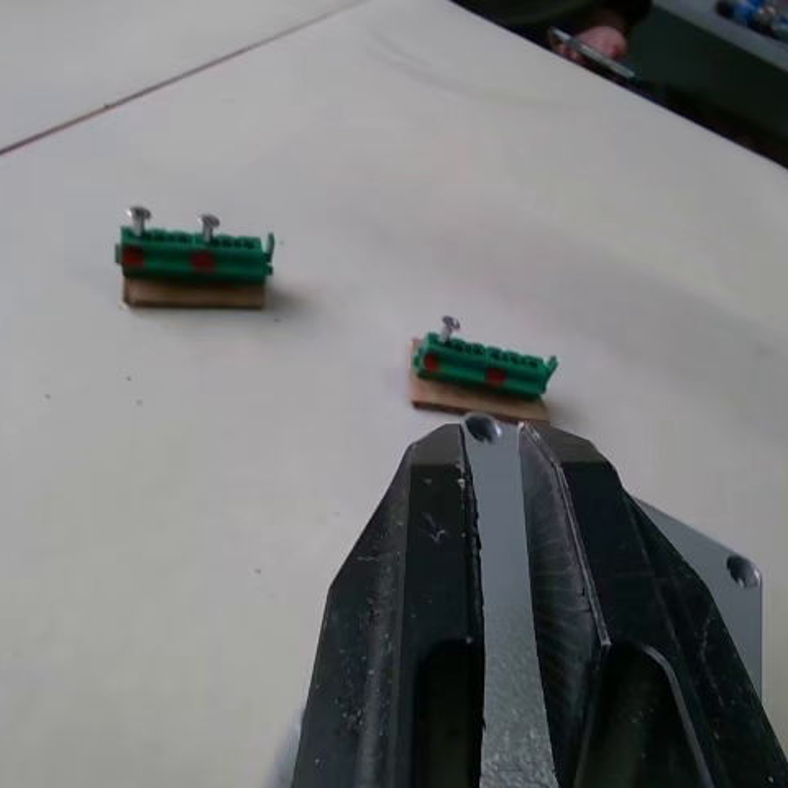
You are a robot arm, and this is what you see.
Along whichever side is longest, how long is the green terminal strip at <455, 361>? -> 1.8 inches
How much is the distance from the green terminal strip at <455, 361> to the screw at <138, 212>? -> 4.3 inches
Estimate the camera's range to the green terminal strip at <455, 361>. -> 8.6 inches
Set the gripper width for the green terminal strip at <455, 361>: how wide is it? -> 0.5 inches
